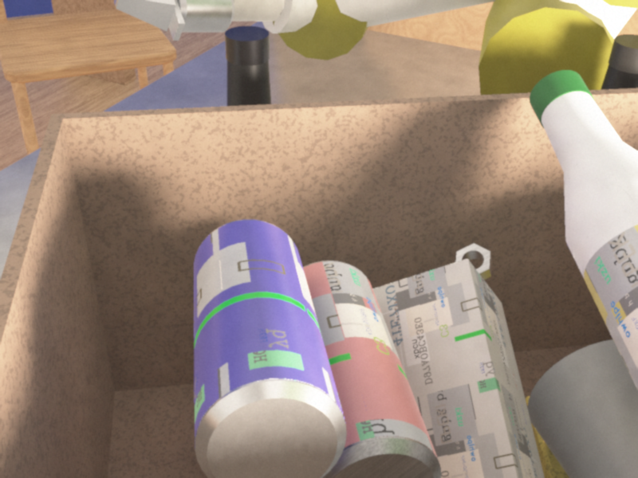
**Question:** Which is the more faraway one, point (419, 320) or the can near (260, 361)?
**Answer:** Point (419, 320).

**Question:** Is point (69, 374) nearer to the point the photo was taken from than point (324, 51)? (Y/N)
**Answer:** Y.

**Question:** What's the camera's distance to point (533, 469)? A rough figure will do.
**Answer:** About 15 inches.

**Question:** How far from the can near (260, 361) is point (419, 320)? A rough figure will do.
**Answer:** About 6 inches.

**Question:** What's the distance from my viewpoint to point (121, 327)? A rough figure will do.
**Answer:** About 20 inches.

**Question:** Give me the depth of point (359, 455). A rough figure will do.
**Answer:** About 11 inches.

**Question:** From this vantage point, how far off is point (383, 292)? A rough figure will do.
**Answer:** About 16 inches.

